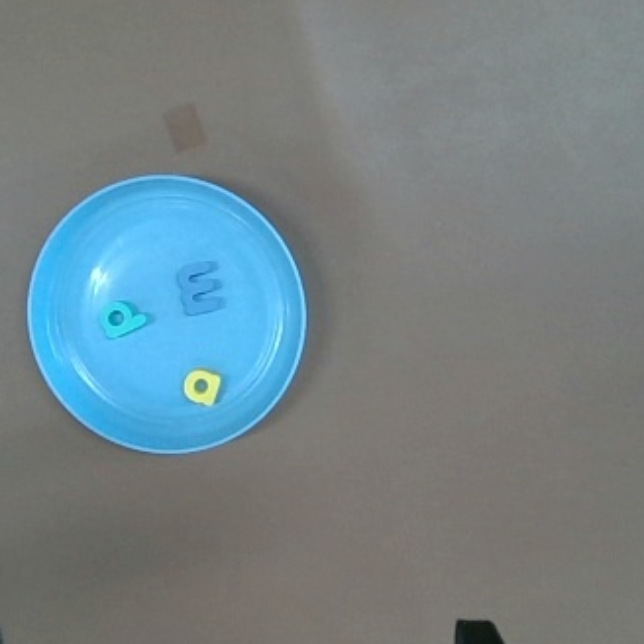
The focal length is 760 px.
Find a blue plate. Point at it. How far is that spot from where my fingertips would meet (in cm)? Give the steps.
Where the fingertips would meet: at (233, 637), depth ≈ 16.4 cm
Blue plate: at (167, 293), depth ≈ 55.5 cm
Forward = object depth − fingertip depth = 55.5 − 16.4 = 39.1 cm
Right of the fingertips ≈ -7.2 cm
Down from the fingertips ≈ -10.3 cm
Straight-line distance = √(forward² + right² + down²) = √(39.1² + (-7.2)² + (-10.3)²) = 41.1 cm
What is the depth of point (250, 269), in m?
0.550
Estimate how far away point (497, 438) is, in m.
0.570
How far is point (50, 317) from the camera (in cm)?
54.5
